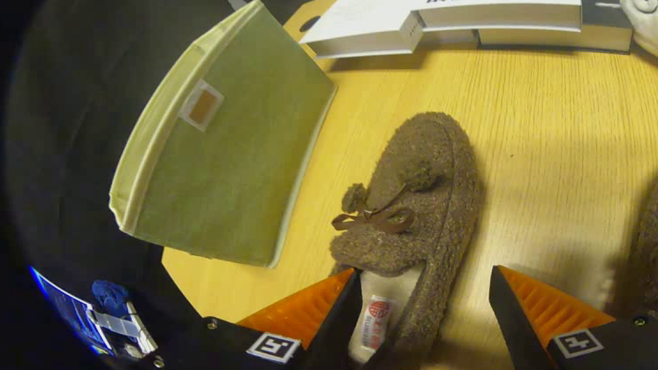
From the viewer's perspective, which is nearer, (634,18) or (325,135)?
(634,18)

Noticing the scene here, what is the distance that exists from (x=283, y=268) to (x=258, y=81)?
221 mm

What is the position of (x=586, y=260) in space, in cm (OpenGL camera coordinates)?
(16.6, -6.7, -13.3)

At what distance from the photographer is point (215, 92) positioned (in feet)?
0.775

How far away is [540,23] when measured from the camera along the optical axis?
0.160 meters

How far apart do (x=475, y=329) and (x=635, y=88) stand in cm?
27.4

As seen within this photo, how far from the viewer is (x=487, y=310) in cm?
16.8

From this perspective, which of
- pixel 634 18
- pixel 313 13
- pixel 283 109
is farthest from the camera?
pixel 313 13

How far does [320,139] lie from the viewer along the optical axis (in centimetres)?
34.5

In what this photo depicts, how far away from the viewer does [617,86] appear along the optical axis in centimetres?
14.2

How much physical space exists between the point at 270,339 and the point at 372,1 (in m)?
0.384

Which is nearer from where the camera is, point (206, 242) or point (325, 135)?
point (206, 242)

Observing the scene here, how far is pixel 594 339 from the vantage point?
1.82 inches

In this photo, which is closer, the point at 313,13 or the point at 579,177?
the point at 579,177

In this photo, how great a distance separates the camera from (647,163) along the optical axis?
11.5 cm

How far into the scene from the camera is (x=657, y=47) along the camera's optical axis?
0.089 meters

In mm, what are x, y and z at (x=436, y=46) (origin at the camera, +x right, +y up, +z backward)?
(115, 187, -286)

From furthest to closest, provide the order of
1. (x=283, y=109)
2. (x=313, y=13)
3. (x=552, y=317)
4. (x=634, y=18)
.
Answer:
1. (x=313, y=13)
2. (x=283, y=109)
3. (x=634, y=18)
4. (x=552, y=317)

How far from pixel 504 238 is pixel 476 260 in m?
0.029

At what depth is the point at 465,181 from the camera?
162 mm

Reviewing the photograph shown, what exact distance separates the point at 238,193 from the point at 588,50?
382mm

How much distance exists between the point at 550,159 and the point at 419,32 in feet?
0.640

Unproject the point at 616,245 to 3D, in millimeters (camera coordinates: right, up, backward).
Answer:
(186, -57, -120)
